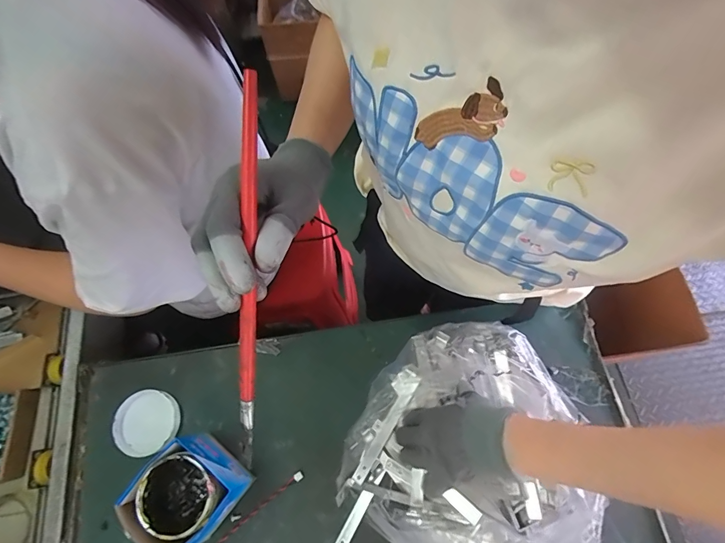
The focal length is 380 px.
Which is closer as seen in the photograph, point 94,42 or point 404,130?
point 404,130

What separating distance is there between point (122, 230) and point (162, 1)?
230mm

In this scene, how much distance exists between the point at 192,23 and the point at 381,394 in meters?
0.47

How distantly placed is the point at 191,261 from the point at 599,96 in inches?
18.24

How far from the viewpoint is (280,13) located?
142.0 cm

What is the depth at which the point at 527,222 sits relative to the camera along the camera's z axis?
242 millimetres

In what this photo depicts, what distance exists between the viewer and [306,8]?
145.1 centimetres

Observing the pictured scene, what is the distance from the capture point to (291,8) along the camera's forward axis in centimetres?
143.7

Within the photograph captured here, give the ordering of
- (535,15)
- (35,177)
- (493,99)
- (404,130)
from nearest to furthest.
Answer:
(535,15)
(493,99)
(404,130)
(35,177)

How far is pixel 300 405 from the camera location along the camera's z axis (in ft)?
1.76

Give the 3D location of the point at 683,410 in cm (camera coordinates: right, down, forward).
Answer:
(97.2, 42.0, 115.3)

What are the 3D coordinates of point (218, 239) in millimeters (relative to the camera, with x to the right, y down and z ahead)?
(-87, -19, 230)

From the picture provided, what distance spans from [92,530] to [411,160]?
62.9 cm

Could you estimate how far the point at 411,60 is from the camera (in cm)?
24.2

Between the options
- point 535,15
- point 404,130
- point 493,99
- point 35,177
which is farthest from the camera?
point 35,177

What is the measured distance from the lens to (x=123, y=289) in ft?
1.48

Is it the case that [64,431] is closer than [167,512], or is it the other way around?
[167,512]

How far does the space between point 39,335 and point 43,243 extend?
0.545ft

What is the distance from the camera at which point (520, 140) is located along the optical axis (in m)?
0.23

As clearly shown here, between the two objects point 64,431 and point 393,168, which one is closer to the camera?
point 393,168

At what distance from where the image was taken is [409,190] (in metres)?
0.30

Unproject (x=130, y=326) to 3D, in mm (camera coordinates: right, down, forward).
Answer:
(-399, 94, 657)

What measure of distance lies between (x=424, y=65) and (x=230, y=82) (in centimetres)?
34.2
